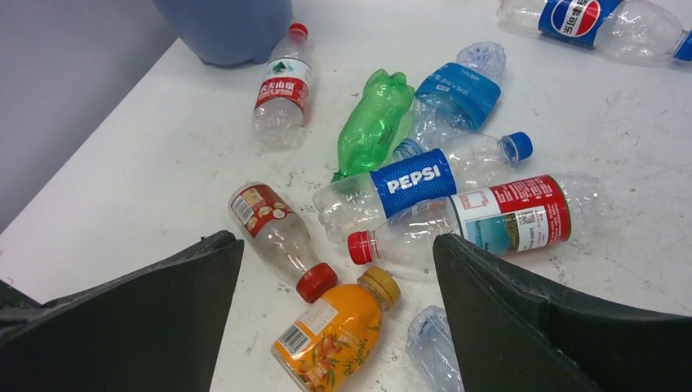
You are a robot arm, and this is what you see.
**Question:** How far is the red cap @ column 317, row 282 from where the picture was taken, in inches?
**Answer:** 13.2 in.

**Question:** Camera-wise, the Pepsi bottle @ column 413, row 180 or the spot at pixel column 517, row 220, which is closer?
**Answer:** The spot at pixel column 517, row 220.

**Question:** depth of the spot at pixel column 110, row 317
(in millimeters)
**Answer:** 67 mm.

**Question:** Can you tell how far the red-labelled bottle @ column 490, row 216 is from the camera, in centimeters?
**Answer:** 30.3 cm.

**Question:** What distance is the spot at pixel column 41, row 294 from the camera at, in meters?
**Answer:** 0.456 m.

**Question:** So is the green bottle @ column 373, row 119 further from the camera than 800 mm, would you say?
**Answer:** No.

